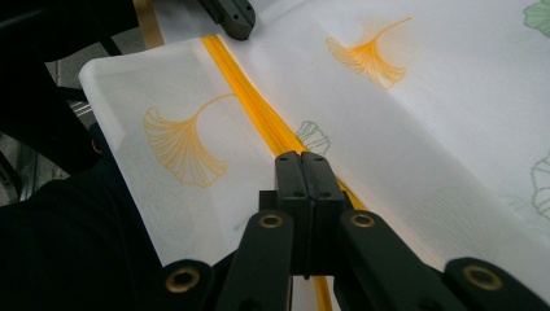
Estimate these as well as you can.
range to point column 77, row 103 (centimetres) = 122
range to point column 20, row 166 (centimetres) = 112
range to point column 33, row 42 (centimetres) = 26
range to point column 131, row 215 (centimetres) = 24
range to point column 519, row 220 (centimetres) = 11
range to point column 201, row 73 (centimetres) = 18
